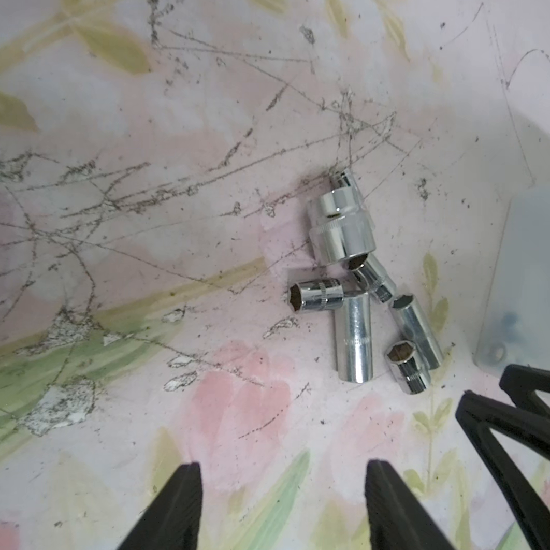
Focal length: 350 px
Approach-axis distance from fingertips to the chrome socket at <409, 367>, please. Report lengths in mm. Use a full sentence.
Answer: In the pointing direction, the distance still to close between the jaws and the chrome socket at <409, 367> is 104 mm.
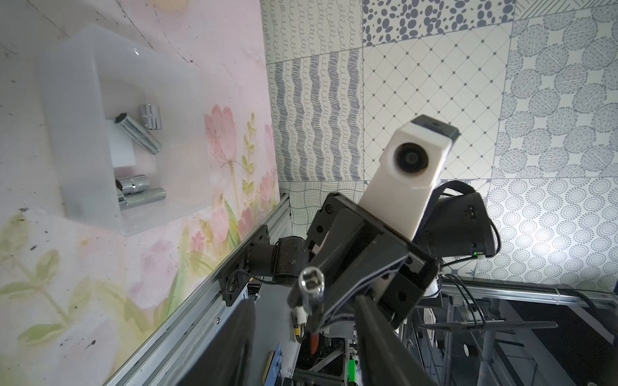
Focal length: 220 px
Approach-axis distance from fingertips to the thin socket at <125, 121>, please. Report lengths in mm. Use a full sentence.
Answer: In the pointing direction, the distance still to close between the jaws and the thin socket at <125, 121> is 165 mm.
